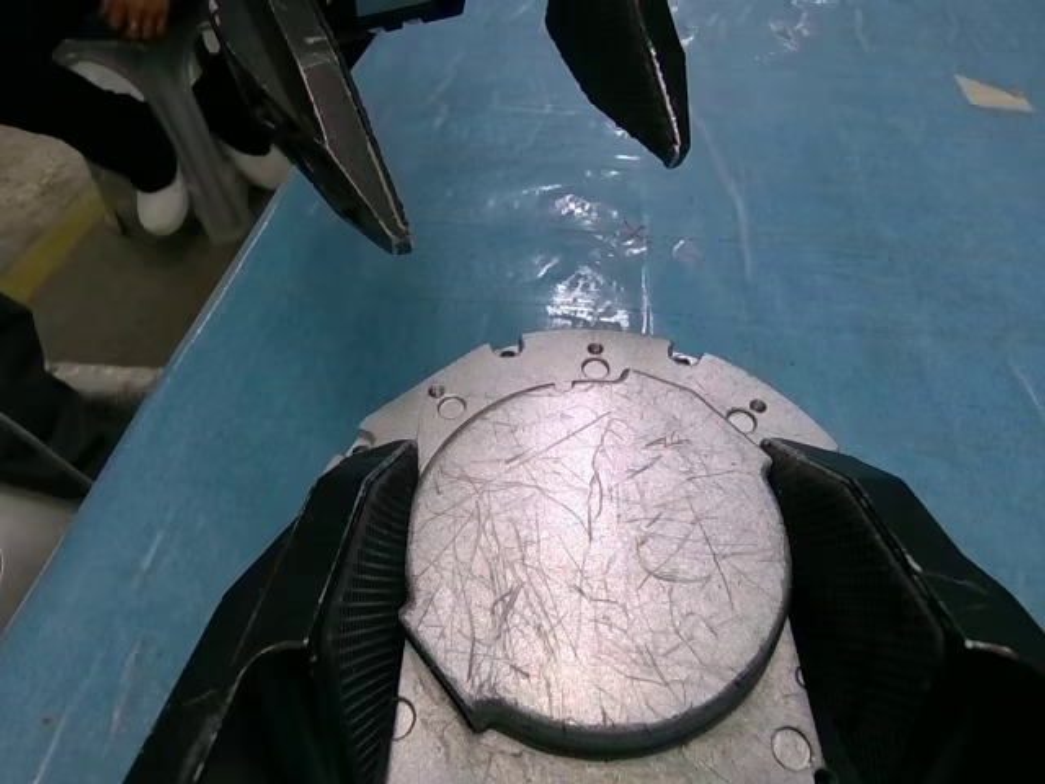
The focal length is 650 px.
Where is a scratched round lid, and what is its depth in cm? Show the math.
Pixel: (600, 564)
Edges: (418, 492), (785, 595)
Size in the image = sqrt((785 - 418)^2 + (595 - 492)^2) = 381 px
Real size: about 5.0 cm
Distance from the camera = focal length * real size / size in the image = 650 * 5.0 / 381 = 8.5 cm
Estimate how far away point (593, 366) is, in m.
0.110
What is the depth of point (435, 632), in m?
0.077
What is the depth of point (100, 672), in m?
0.131
